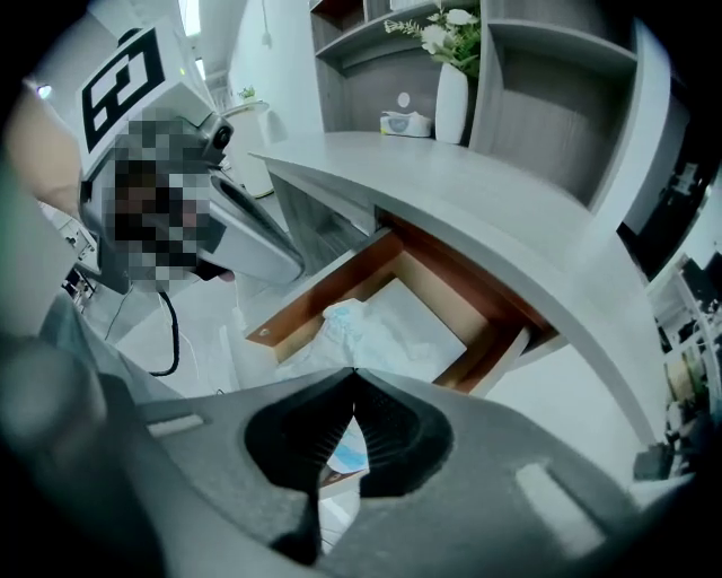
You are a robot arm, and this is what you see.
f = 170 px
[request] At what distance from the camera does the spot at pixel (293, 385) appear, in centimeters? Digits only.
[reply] 8
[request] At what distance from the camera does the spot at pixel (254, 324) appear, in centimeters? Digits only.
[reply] 18
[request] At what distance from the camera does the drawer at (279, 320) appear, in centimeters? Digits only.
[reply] 19
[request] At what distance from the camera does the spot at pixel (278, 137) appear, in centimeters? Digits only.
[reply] 116
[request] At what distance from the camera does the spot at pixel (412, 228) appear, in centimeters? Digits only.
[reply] 17
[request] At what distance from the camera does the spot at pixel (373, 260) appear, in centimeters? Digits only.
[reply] 22
